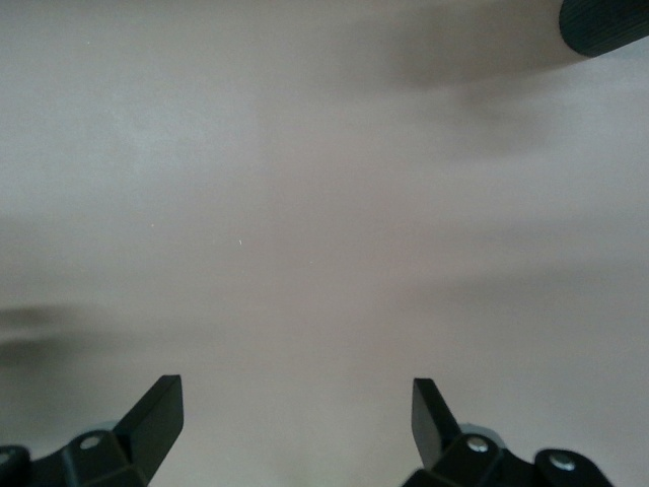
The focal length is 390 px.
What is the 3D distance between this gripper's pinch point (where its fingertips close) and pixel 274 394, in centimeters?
49.9

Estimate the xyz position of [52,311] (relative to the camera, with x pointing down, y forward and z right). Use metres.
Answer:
(0.105, 0.609, -0.431)

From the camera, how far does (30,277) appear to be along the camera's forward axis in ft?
1.965

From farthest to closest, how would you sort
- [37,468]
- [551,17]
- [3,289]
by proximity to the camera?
[3,289]
[551,17]
[37,468]

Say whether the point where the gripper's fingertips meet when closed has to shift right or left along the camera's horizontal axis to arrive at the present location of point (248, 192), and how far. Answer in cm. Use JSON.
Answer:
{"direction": "left", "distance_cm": 10.1}

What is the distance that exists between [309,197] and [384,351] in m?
0.262

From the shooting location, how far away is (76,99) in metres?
0.545

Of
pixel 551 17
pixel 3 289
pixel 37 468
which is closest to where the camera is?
pixel 37 468

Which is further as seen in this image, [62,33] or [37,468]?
[62,33]

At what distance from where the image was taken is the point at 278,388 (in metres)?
0.622

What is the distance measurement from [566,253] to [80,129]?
71.9 centimetres

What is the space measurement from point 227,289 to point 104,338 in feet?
0.714

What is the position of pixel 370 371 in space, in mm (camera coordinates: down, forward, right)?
(198, 611, 68)

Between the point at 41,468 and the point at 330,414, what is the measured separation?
1.874 feet

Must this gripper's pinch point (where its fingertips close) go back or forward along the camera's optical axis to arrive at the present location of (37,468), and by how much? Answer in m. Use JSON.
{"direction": "back", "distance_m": 0.059}

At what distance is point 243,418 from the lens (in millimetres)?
635

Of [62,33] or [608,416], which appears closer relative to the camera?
[62,33]

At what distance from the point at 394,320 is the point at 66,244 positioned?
509mm

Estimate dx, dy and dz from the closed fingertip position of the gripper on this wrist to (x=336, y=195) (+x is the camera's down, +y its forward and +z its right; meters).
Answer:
(-0.131, 0.395, 0.024)

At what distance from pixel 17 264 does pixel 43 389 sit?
211mm

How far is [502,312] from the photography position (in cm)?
58.5

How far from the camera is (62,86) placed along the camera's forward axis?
54.2 centimetres

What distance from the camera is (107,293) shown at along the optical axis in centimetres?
60.0

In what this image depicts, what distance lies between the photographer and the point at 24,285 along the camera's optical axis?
602mm

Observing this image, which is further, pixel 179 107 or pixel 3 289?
pixel 3 289

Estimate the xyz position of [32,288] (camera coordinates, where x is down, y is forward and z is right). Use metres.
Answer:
(0.068, 0.603, -0.456)

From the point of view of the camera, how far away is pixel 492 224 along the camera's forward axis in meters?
0.560
